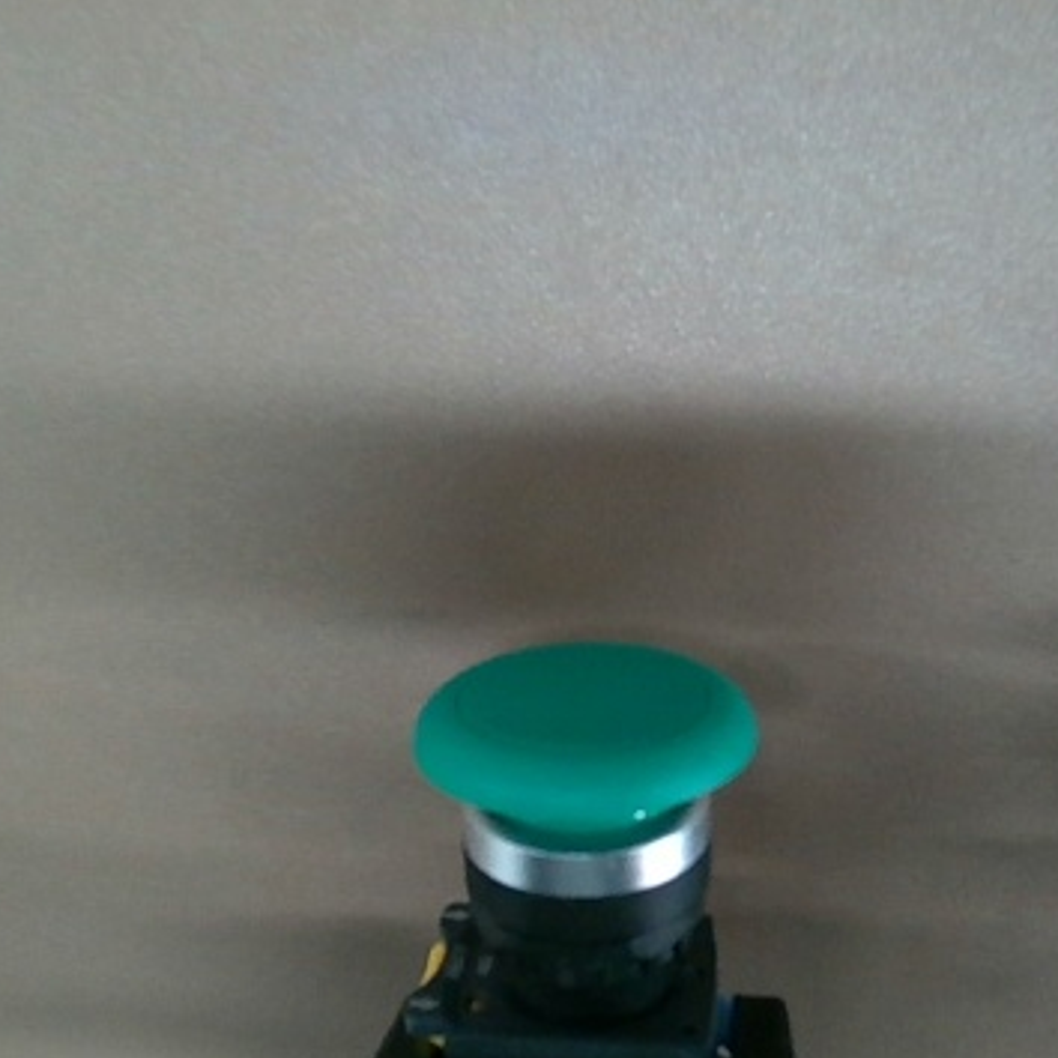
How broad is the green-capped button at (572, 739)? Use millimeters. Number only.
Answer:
38
